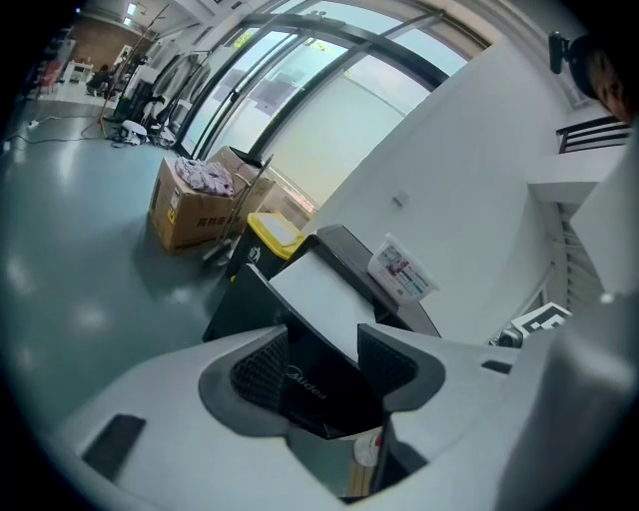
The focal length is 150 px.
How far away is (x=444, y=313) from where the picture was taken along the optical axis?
106.4 centimetres

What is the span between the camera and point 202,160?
143.0 cm

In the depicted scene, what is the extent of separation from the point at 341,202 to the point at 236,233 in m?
0.942

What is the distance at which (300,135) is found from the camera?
122.7 centimetres

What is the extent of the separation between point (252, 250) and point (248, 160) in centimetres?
75.8

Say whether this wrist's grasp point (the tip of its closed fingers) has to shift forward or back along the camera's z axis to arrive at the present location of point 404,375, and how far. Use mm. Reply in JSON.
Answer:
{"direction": "back", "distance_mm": 57}

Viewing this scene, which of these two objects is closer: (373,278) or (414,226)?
(373,278)

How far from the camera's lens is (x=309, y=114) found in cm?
115.6

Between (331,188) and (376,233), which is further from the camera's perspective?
(331,188)

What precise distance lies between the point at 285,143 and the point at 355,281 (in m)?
1.581

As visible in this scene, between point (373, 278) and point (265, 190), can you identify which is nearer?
point (373, 278)

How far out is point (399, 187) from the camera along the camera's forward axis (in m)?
0.910

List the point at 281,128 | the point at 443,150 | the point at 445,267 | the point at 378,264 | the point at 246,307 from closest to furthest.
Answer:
the point at 246,307, the point at 378,264, the point at 443,150, the point at 445,267, the point at 281,128

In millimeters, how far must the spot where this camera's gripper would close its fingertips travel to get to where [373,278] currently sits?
239

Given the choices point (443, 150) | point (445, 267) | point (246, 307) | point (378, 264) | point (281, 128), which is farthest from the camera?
point (281, 128)

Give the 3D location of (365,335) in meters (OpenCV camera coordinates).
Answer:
(0.028, 0.051, 0.084)

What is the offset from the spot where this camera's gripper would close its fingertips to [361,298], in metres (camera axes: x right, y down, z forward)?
(0.067, 0.031, 0.155)

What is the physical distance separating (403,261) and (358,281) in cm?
11.0

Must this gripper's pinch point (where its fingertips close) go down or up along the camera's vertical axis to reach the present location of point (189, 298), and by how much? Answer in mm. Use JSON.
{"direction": "down", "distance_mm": 212}

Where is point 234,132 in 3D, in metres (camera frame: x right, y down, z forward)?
(-1.006, -1.402, 1.317)

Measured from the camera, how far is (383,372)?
6.4cm

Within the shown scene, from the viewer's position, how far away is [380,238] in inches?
40.22

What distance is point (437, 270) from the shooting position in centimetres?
99.5

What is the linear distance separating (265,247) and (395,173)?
0.968 m

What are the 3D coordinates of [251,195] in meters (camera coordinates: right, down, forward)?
(-0.533, -0.442, 1.044)

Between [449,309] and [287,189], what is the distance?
189.4 cm

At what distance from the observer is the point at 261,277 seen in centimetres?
10.1
